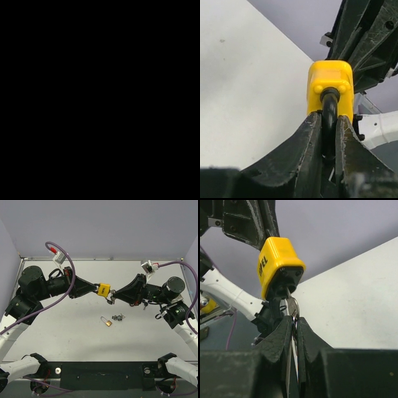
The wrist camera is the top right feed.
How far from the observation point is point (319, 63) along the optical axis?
0.550 feet

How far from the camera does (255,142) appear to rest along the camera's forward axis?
0.623 metres

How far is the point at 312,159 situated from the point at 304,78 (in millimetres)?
712

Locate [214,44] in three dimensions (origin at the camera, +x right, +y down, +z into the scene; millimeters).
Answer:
(-194, -127, 685)

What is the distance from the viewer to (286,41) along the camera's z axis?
832mm

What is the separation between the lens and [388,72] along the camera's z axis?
0.865 ft

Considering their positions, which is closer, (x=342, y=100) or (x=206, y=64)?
(x=342, y=100)

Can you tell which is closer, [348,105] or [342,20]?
[348,105]

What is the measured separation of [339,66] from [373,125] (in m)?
0.435

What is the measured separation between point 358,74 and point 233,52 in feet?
1.718

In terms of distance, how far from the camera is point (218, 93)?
2.076 feet

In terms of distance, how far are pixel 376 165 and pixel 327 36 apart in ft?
0.742

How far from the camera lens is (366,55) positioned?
0.709ft

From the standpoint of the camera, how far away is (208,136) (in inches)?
22.62

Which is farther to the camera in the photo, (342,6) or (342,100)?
(342,6)

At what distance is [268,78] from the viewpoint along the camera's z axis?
2.386ft

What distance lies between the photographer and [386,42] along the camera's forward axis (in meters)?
0.238

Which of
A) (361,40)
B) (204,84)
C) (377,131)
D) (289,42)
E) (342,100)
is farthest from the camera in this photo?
(289,42)

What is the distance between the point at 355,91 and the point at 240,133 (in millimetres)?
409

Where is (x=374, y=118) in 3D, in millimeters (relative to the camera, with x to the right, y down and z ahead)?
(159, 40, 579)

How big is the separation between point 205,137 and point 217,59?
19.2 cm

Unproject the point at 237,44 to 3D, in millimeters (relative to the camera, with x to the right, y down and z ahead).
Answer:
(-149, -137, 725)

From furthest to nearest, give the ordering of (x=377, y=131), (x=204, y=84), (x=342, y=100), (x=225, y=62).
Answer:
1. (x=225, y=62)
2. (x=204, y=84)
3. (x=377, y=131)
4. (x=342, y=100)
